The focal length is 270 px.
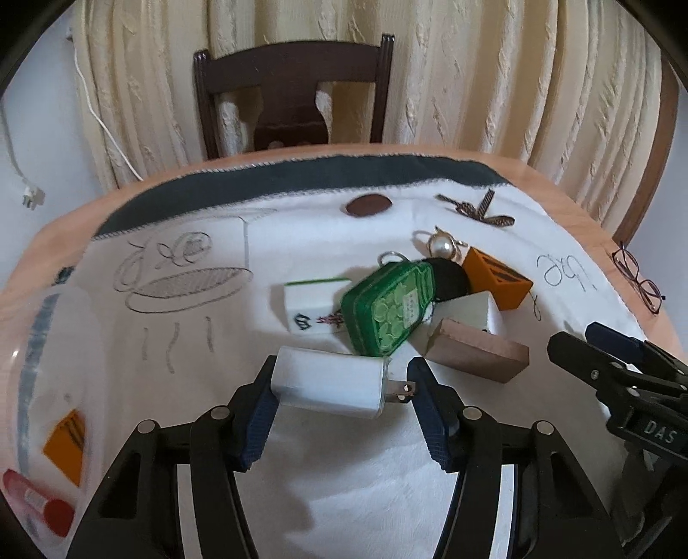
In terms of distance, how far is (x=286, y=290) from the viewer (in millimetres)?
143

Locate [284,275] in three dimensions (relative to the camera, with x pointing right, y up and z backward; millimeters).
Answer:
(-42, 12, -185)

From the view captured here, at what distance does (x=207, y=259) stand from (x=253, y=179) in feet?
0.45

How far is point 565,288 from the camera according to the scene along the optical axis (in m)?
0.19

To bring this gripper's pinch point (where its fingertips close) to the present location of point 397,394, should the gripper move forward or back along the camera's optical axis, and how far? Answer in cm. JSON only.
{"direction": "back", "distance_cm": 3.3}

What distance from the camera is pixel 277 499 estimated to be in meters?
0.09

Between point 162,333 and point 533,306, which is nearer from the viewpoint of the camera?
point 162,333

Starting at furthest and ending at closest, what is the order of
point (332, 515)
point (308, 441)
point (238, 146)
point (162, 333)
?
point (238, 146), point (162, 333), point (308, 441), point (332, 515)

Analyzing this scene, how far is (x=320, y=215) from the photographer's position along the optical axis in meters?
0.23

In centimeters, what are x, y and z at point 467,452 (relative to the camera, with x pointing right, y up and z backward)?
(3.6, -4.7, -6.1)

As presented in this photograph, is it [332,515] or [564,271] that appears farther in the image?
[564,271]

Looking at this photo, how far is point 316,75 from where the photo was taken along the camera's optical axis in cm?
37.5

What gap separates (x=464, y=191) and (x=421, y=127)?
1.398 feet

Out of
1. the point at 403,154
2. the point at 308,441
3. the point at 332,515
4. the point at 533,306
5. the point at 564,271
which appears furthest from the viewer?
the point at 403,154

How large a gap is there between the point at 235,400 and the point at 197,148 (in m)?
0.61

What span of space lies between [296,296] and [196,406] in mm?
85

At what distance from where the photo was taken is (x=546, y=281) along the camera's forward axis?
7.64 inches

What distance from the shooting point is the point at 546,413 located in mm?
119

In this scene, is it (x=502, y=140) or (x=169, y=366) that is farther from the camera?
(x=502, y=140)

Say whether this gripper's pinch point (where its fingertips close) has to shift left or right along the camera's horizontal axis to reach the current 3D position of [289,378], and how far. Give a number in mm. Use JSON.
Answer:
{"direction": "left", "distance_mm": 21}

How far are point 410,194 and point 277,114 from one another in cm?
35.5

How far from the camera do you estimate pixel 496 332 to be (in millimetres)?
137

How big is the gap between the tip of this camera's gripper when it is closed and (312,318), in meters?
0.03

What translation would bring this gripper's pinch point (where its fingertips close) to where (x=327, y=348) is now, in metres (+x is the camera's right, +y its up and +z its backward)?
(-0.009, 0.003, -0.020)

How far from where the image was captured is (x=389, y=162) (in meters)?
0.32

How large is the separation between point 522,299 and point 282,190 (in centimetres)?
25.1

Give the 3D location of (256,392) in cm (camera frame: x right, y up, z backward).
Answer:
(-3.2, -3.7, -8.8)
